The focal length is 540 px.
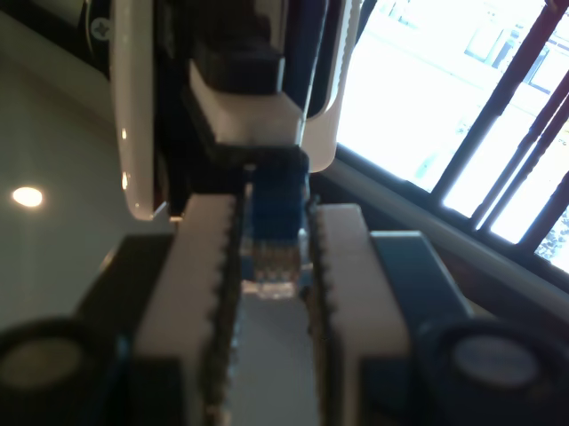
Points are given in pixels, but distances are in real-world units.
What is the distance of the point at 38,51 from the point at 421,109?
2282 mm

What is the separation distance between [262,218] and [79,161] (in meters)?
3.04

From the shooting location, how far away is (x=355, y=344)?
7.8 centimetres

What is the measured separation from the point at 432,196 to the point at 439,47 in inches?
32.87

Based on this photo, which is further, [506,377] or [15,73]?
[15,73]

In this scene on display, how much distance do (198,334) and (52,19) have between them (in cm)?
364.9

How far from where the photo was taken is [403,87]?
10.232ft

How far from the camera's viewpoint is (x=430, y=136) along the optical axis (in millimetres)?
3112

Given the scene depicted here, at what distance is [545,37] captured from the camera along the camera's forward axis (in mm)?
2885

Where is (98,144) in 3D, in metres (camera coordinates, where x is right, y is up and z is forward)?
(-1.035, 0.407, 3.062)

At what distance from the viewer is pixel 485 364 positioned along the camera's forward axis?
6.6 centimetres

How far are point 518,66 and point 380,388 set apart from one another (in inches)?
127.05

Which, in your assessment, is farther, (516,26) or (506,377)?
(516,26)

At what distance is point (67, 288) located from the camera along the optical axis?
2577 mm

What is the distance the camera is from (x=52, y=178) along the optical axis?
282.4 centimetres

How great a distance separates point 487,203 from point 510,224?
6.84 inches

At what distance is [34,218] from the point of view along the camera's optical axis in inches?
105.58

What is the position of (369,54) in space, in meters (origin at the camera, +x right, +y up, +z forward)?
(0.504, 0.939, 3.150)

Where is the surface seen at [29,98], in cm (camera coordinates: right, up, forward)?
(-140.6, 65.5, 304.2)

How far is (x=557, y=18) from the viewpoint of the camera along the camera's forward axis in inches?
112.54

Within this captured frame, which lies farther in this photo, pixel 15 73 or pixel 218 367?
pixel 15 73
